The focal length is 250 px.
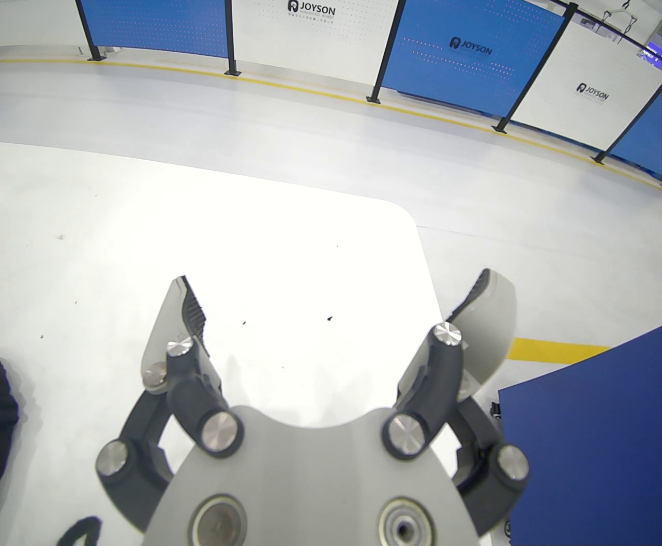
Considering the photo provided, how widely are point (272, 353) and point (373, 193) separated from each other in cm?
144.7

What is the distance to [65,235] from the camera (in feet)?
0.958

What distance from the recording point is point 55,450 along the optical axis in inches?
6.70

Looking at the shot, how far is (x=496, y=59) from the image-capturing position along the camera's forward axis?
212.0 centimetres

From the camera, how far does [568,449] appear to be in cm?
54.4

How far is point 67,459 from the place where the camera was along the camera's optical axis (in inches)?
6.62

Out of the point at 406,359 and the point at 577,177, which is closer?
the point at 406,359

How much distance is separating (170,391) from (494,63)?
3.317 meters

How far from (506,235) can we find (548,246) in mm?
306

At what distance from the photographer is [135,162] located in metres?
0.390

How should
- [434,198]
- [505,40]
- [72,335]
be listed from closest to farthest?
[72,335] → [434,198] → [505,40]

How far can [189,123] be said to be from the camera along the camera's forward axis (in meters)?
1.730

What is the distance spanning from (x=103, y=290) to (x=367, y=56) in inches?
112.37

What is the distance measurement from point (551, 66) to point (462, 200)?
203.3cm

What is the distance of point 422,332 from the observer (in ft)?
0.935

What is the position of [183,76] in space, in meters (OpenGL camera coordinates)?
(-1.278, 1.778, -2.271)

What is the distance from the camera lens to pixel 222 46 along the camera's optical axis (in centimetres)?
226.8

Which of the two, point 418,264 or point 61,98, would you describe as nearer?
point 418,264

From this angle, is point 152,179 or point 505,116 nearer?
point 152,179

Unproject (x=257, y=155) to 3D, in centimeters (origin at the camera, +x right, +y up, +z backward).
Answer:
(-39.9, 69.8, -159.9)

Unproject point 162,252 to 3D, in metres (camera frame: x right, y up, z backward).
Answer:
(-0.189, 0.014, -0.299)

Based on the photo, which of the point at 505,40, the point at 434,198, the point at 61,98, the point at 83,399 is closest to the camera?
the point at 83,399

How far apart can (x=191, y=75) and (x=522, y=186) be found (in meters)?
3.147
